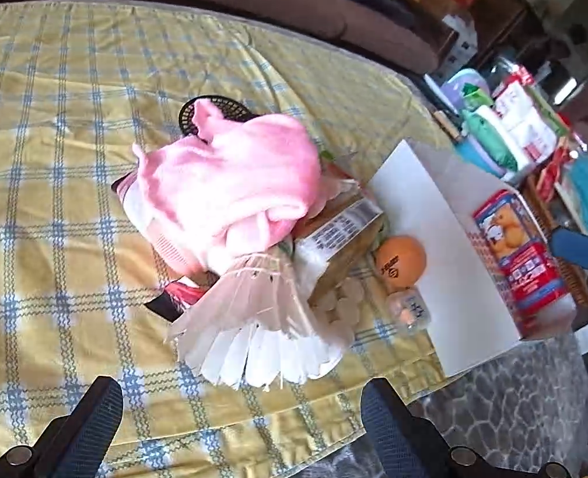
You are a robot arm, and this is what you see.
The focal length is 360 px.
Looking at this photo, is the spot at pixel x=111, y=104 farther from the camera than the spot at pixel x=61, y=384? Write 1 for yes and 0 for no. 1
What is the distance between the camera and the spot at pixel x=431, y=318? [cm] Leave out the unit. 27.1
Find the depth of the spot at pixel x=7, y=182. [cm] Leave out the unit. 16.9
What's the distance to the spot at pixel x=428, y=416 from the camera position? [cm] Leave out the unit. 23.6
